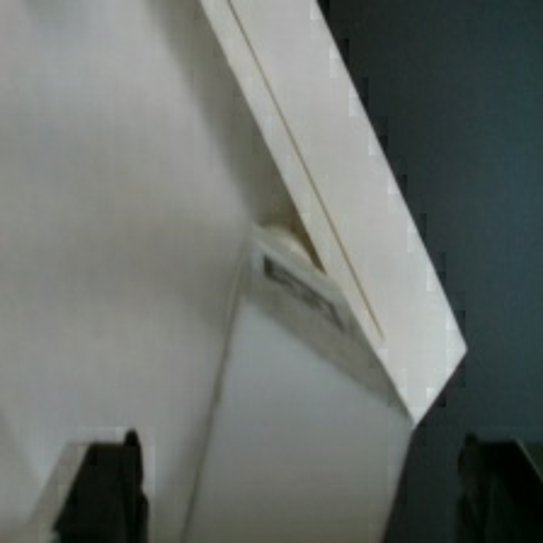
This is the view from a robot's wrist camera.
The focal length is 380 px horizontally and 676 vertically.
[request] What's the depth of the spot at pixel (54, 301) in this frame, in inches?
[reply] roughly 6.0 inches
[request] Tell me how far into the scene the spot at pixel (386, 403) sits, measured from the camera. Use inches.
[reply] roughly 2.5 inches
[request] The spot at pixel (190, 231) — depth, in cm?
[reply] roughly 15.0 centimeters
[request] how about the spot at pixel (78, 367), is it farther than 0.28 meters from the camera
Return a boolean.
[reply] false
